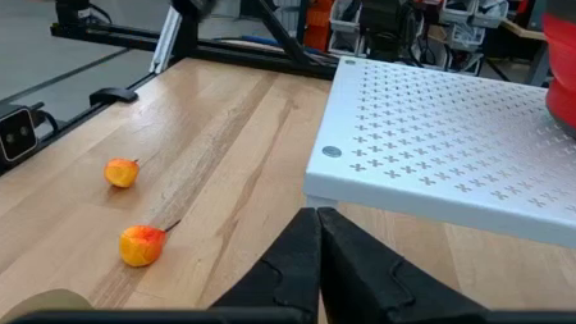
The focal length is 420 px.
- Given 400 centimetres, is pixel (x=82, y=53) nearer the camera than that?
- Yes.
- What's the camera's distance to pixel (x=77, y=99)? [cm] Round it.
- Approximately 258 centimetres.
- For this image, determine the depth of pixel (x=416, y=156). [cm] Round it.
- Depth: 21 centimetres.
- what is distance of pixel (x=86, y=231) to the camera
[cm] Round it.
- Approximately 33 centimetres.
